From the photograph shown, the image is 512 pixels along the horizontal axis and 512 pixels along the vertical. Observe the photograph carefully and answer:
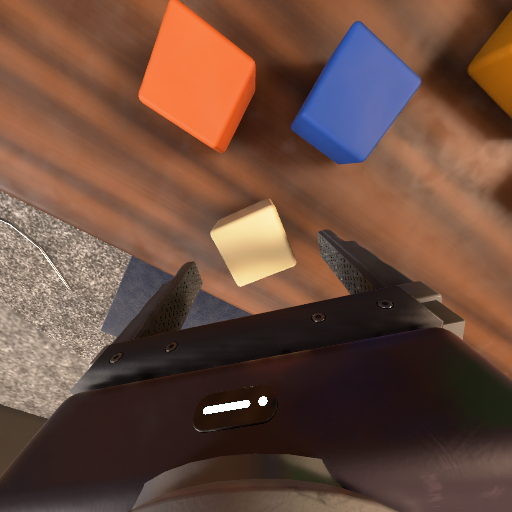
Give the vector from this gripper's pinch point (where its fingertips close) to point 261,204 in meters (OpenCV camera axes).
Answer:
(0.004, -0.049, 0.001)

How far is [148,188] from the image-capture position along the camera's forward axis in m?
0.207

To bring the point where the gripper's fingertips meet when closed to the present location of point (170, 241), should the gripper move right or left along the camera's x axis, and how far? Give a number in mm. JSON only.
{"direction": "left", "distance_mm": 96}

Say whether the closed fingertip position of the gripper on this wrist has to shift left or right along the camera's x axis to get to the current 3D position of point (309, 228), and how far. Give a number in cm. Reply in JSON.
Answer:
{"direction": "right", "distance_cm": 5.7}

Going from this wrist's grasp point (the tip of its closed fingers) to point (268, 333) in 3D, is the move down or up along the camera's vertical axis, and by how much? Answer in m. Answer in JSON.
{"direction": "down", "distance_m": 0.022}

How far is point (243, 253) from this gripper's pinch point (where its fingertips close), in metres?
0.014

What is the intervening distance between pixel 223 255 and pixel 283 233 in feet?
0.182

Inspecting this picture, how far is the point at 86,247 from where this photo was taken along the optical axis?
965 mm

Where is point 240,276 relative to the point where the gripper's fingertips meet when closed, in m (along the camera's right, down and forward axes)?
(-0.015, 0.016, 0.003)

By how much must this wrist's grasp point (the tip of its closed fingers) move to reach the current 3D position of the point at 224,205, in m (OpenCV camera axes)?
(-0.034, -0.055, 0.028)

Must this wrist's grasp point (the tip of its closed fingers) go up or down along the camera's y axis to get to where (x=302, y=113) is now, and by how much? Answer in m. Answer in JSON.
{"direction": "up", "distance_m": 0.102}

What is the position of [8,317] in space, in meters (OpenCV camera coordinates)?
(-1.328, 0.330, 1.108)

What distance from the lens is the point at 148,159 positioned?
197 mm

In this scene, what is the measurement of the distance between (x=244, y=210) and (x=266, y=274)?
2.55 inches

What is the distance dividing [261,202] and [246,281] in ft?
0.251

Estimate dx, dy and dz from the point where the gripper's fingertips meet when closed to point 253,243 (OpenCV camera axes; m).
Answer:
(-0.003, -0.013, -0.009)

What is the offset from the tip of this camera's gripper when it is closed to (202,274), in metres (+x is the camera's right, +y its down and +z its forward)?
(-0.064, 0.019, 0.058)

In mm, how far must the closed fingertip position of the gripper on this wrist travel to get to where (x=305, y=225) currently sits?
73

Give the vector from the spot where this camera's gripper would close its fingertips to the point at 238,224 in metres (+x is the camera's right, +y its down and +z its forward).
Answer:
(-0.016, -0.028, -0.015)

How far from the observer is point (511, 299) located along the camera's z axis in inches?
10.30
